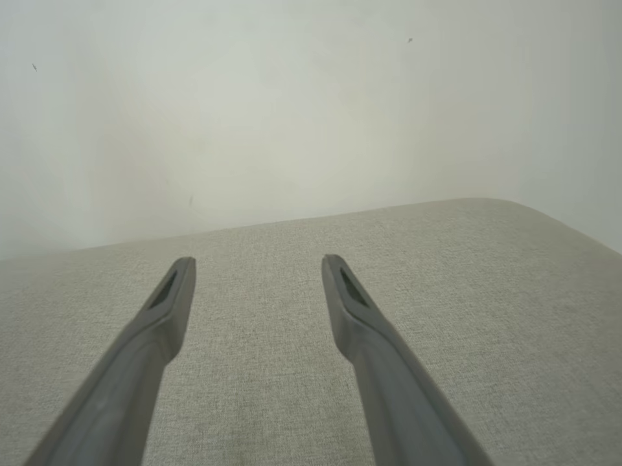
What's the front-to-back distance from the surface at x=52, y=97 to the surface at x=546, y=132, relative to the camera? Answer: 126 mm, approximately.
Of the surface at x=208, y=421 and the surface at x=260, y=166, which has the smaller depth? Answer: The surface at x=208, y=421 is closest.
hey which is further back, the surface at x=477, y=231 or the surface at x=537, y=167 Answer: Probably the surface at x=537, y=167.
